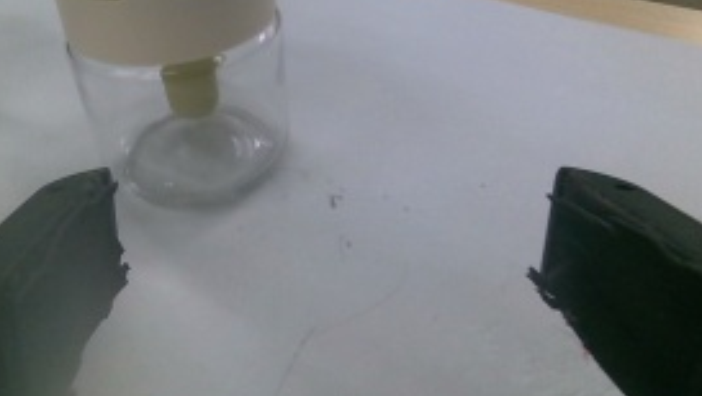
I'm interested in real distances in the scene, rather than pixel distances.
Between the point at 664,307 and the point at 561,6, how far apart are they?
0.40m

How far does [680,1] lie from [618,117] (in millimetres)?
1283

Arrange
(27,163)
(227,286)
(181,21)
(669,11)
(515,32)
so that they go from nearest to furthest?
(181,21) → (227,286) → (27,163) → (515,32) → (669,11)

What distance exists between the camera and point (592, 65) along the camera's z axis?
31.7cm

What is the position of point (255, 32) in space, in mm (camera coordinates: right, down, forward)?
(-34, -58, 191)

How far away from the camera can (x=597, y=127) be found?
274 millimetres

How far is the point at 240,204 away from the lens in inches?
9.04

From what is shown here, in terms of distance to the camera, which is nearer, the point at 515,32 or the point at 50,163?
the point at 50,163

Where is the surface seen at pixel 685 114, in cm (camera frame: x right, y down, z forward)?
(15.7, -4.0, 28.3)

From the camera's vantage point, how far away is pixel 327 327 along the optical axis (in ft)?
0.62

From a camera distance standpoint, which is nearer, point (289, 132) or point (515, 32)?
point (289, 132)

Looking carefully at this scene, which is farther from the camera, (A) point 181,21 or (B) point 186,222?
(B) point 186,222

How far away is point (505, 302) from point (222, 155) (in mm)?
115

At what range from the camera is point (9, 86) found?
0.965 ft

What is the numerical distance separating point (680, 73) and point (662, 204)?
0.874ft

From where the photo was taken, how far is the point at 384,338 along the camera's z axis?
7.36 inches

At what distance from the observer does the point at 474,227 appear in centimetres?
22.5

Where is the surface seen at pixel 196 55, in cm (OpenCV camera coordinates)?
(-5.1, -4.7, 17.8)

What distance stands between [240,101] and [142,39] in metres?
0.04

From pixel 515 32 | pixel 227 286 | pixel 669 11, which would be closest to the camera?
pixel 227 286

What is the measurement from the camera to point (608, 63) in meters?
0.32

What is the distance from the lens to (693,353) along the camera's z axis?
7.4 cm

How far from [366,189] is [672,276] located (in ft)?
0.55
